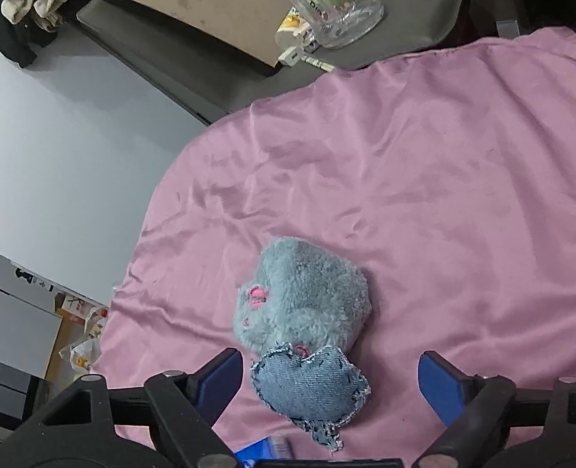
Q1. Measure how far the point at x=524, y=345 and the point at x=89, y=98 are from each other. (in millimeters)
A1. It's about 1624 mm.

Q2. Is the point at x=291, y=218 nearer than 470 mm to the camera or not?
A2. yes

Q3. Verify: the point at x=524, y=345 has smaller depth from the camera than the point at x=89, y=98.
A3. yes

Q4. Say how far the point at x=18, y=255 is from the point at x=514, y=56. (in millimeters)
A4. They're about 1541 mm apart.

Q5. Quick check: how far is the point at x=373, y=395 from the point at x=291, y=218? (in millimeters)
A5. Looks like 184 mm.

